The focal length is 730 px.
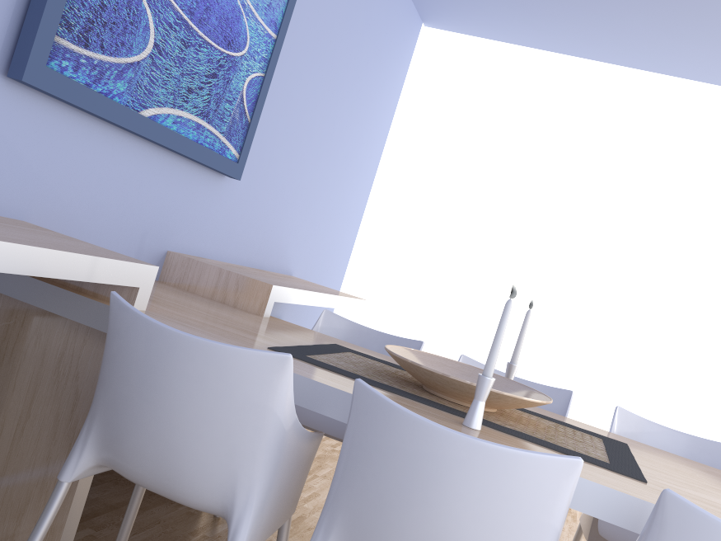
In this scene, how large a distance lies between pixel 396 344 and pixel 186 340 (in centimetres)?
158

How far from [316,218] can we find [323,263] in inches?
15.9

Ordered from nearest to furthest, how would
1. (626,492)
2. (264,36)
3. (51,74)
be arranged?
1. (626,492)
2. (51,74)
3. (264,36)

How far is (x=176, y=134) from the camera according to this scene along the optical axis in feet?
8.29

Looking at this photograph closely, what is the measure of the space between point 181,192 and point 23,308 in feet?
3.03

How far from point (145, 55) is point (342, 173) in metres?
2.13

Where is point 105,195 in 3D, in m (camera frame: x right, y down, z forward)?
(-0.83, -0.24, 2.38)

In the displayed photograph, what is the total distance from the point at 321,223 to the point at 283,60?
1.20 metres

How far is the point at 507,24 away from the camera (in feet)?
14.7

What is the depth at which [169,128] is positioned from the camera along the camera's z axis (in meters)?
2.48

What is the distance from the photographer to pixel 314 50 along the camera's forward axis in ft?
11.5

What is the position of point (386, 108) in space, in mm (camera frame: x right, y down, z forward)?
(165, -1046, 4702)

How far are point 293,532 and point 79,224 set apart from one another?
1.33 metres

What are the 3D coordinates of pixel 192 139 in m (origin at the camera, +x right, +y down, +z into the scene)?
(-0.60, -0.47, 2.63)

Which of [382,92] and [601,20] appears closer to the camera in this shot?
[601,20]

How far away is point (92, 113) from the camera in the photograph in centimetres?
212

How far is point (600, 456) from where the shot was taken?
184 centimetres

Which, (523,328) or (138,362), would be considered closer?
(138,362)

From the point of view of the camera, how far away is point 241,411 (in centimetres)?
146

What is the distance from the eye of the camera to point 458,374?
2266mm

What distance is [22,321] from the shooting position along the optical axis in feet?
6.52

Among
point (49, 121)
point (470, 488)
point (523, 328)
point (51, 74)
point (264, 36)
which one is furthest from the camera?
point (264, 36)
